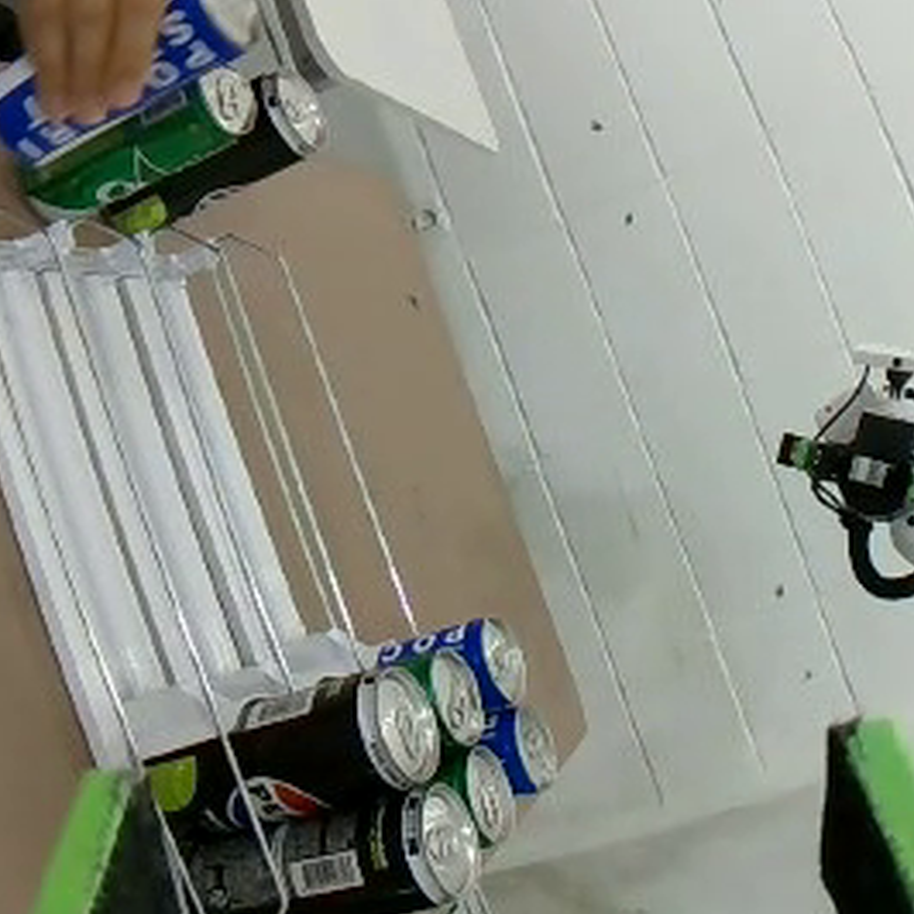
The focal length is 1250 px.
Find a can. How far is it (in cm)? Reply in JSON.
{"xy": [324, 747], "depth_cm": 51.7}
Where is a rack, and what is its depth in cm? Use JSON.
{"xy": [166, 585], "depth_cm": 63.8}
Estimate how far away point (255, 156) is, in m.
0.688
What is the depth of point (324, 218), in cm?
101.6
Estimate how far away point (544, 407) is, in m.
2.205
